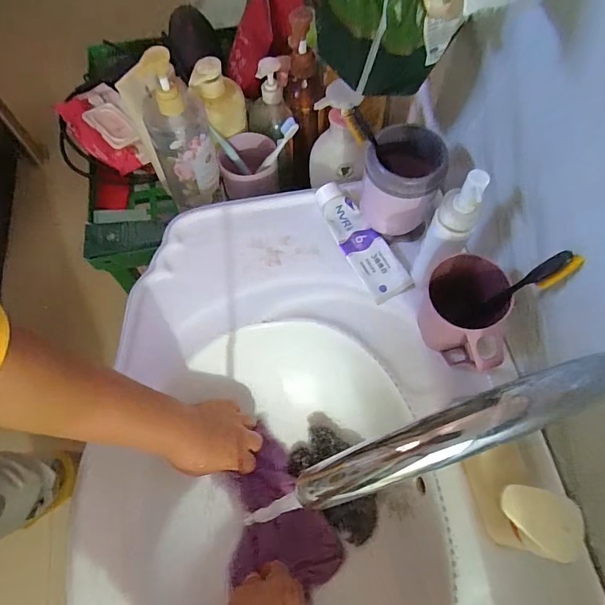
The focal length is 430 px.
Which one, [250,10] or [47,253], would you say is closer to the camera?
[250,10]

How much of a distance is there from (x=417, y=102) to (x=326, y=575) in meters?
0.623

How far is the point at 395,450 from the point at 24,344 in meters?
0.296

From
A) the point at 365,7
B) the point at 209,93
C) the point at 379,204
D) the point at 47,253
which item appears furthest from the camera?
the point at 47,253

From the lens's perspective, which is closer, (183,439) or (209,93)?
(183,439)

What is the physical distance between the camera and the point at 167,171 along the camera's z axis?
58.1cm

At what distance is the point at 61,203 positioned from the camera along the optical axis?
1.647 meters

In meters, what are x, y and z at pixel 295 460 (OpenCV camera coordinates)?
(-0.009, 0.209, 0.564)

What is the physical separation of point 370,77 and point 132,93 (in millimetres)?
314

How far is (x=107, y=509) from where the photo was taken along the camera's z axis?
1.454 feet

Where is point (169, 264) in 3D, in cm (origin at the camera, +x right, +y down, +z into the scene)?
(-16.9, -4.8, 54.2)

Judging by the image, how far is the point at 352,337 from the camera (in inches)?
20.21

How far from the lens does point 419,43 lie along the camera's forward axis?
1.259ft

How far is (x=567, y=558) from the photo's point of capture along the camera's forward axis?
33.0 centimetres

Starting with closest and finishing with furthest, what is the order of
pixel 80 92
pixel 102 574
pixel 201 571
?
pixel 102 574
pixel 201 571
pixel 80 92

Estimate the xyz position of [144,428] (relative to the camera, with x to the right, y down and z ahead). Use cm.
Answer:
(-14.6, 11.6, 39.4)

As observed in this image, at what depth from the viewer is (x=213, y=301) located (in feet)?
1.738

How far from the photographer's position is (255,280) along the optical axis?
53.6 centimetres

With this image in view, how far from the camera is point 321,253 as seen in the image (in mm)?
541

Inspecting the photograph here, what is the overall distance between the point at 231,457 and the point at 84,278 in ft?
5.135

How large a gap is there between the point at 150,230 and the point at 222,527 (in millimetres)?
426

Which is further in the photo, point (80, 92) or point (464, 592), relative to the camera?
point (80, 92)

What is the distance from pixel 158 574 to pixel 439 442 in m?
0.391
